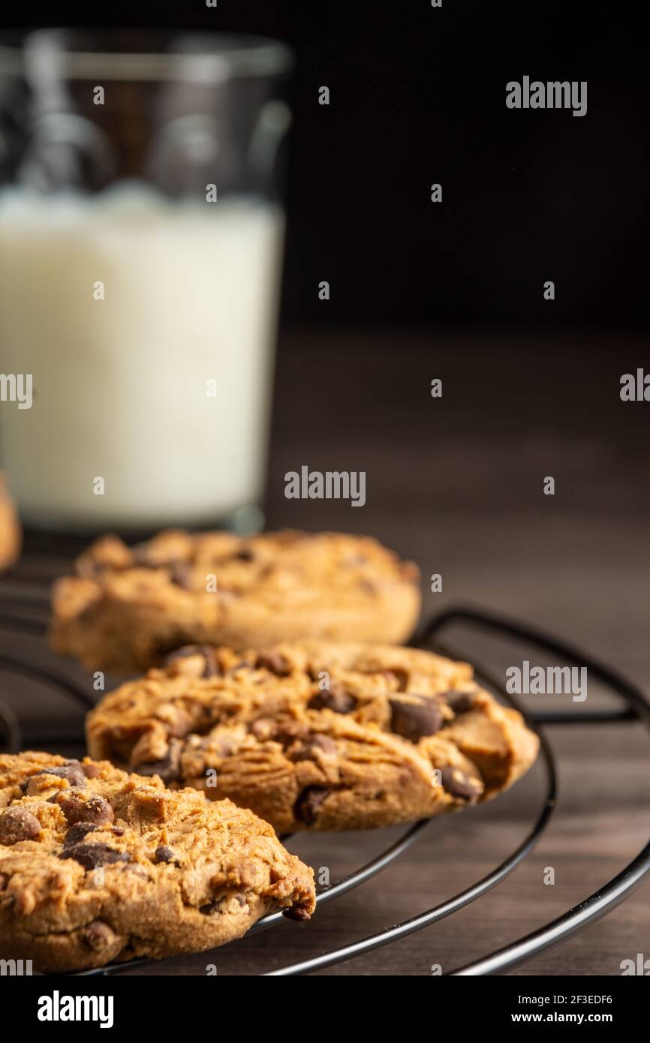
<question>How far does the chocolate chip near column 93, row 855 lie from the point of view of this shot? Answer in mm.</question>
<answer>299 mm or so.</answer>
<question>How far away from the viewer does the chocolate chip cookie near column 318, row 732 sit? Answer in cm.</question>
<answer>Looks like 34.9 cm.</answer>
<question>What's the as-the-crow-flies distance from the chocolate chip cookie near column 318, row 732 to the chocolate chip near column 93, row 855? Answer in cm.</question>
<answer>Just about 6.1 cm.</answer>
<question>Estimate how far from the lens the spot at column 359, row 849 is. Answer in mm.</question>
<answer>Approximately 371 mm.</answer>
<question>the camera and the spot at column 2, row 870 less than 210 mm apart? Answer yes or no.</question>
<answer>No.</answer>
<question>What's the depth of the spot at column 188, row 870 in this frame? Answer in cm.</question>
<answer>Roughly 29.9 cm.</answer>
